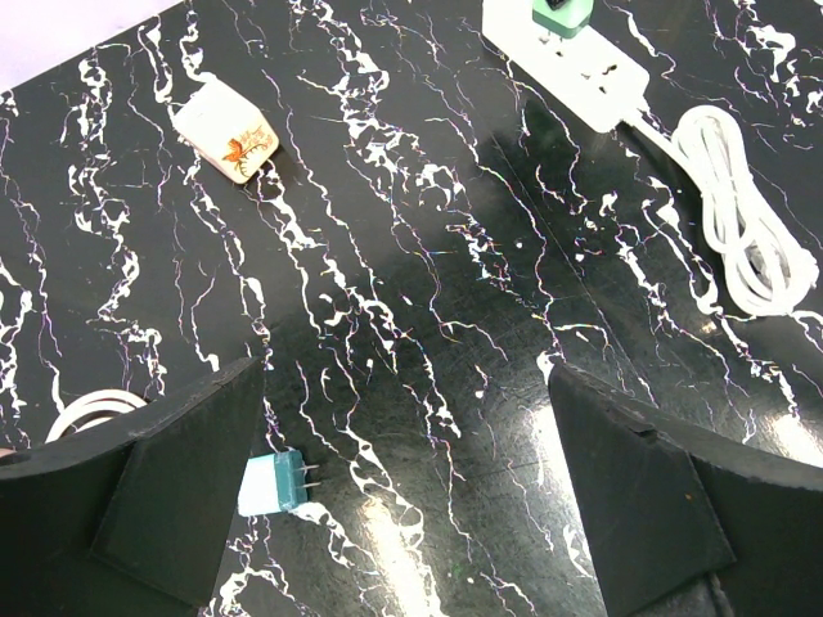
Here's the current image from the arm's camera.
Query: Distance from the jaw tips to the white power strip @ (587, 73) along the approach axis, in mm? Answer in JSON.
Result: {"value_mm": 337}
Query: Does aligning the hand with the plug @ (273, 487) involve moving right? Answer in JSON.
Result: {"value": false}
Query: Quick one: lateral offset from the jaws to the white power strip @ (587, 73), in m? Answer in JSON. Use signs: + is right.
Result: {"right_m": 0.143}
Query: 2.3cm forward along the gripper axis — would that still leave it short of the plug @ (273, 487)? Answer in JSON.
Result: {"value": true}
